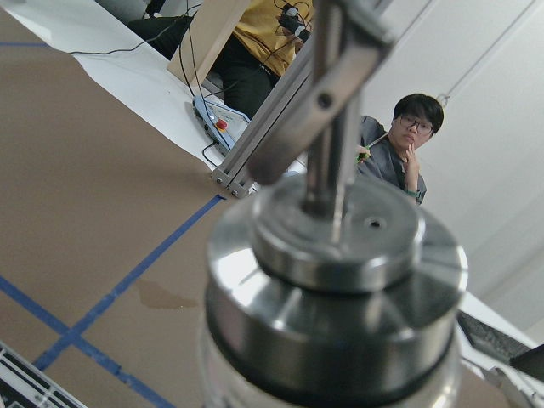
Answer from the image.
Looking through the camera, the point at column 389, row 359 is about 12.5 cm away.
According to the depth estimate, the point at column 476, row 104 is 229.0 cm from the camera.
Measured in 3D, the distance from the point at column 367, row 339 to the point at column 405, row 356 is 1.5 cm.
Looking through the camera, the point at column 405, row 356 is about 12.6 cm away.
